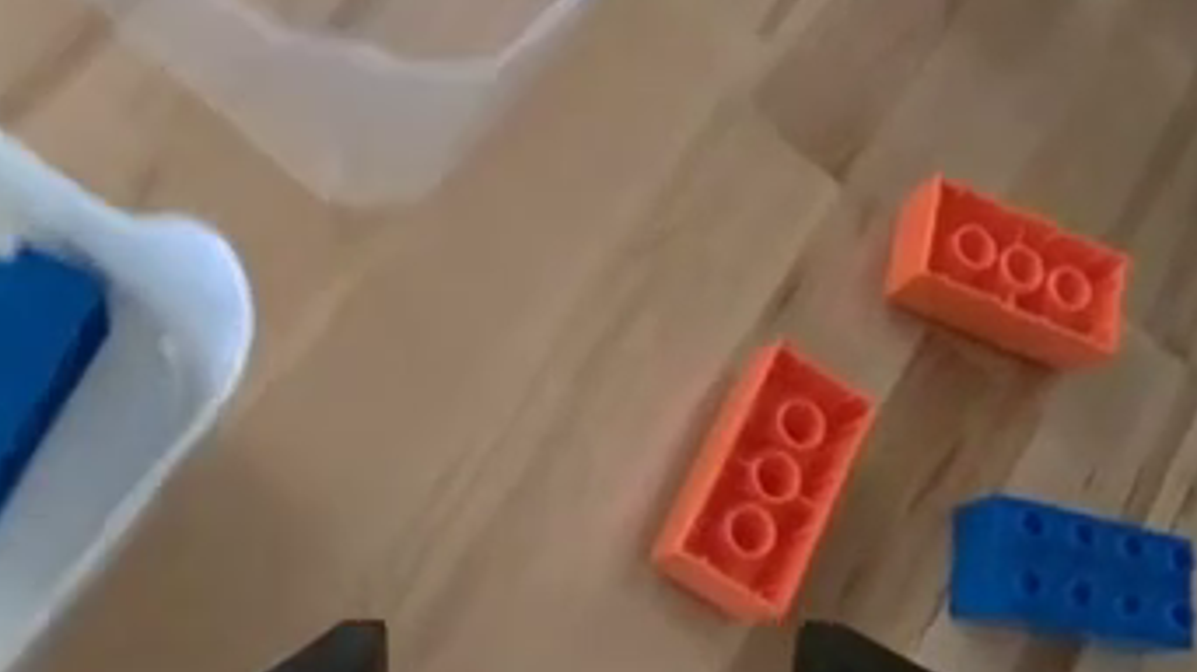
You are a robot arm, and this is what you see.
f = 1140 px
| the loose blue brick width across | 34 mm. |
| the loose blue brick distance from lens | 298 mm. |
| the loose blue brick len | 66 mm. |
